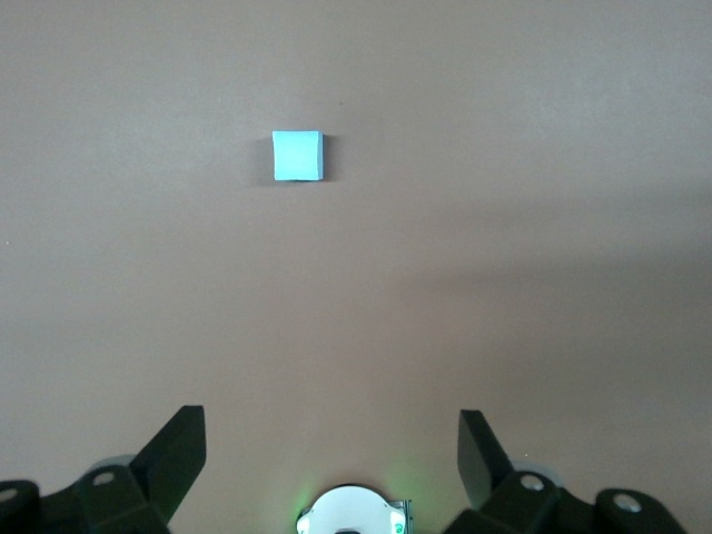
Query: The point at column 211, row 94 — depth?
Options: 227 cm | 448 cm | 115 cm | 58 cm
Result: 58 cm
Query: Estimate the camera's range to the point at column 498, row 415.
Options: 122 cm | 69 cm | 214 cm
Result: 69 cm
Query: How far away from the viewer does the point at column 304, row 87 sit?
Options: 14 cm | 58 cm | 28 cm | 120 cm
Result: 58 cm
